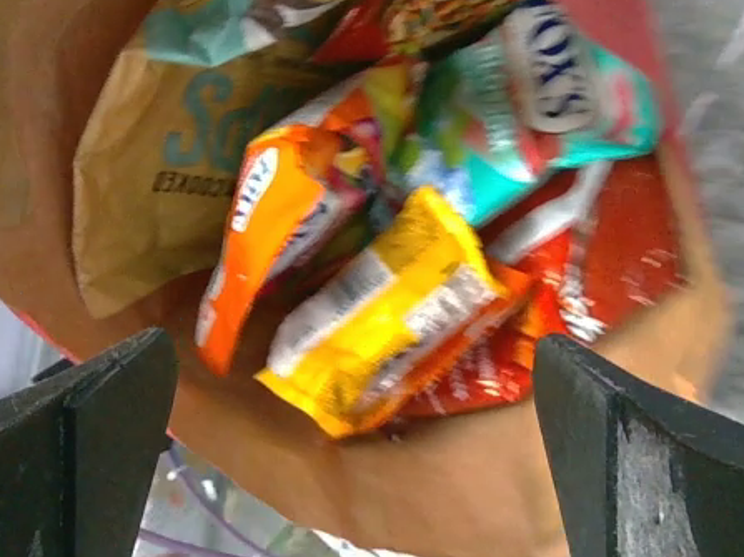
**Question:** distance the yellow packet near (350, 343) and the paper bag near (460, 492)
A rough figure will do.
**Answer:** 3 in

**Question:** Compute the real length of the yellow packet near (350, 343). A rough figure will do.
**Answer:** 5 in

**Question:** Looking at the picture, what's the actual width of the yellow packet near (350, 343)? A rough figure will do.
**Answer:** 2 in

